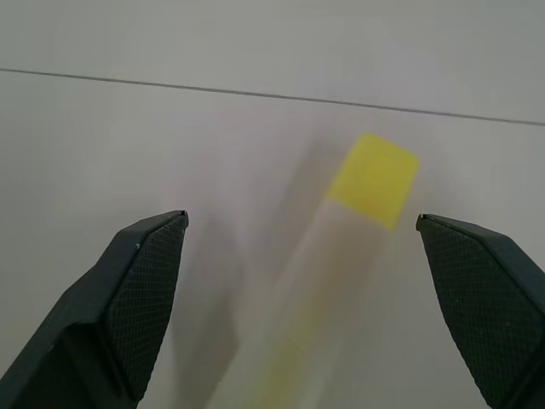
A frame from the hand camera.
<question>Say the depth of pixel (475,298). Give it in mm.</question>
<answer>Depth: 72 mm.</answer>
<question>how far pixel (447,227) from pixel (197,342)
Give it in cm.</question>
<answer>Estimated: 7.9 cm.</answer>
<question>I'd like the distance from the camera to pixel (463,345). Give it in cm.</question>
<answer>I'd say 7.7 cm.</answer>
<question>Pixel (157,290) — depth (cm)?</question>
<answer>Roughly 7.6 cm.</answer>
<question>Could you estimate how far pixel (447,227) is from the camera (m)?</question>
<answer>0.088 m from the camera.</answer>
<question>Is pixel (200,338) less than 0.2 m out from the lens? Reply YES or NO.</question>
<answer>YES</answer>
